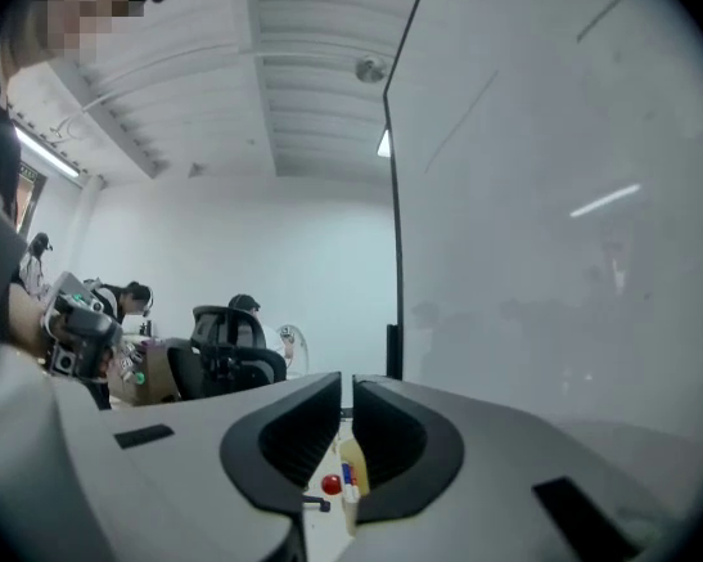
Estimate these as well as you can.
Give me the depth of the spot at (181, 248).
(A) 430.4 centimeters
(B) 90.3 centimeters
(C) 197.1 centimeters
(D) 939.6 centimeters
C
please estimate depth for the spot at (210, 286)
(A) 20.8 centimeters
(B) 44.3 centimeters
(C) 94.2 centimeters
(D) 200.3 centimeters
D
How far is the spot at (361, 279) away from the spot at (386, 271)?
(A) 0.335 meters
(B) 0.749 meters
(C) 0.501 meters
A
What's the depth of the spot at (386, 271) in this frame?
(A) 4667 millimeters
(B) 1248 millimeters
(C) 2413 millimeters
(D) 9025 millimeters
C
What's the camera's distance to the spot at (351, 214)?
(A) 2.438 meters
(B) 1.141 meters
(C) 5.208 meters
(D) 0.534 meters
A
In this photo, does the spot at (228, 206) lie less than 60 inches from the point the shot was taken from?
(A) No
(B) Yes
A
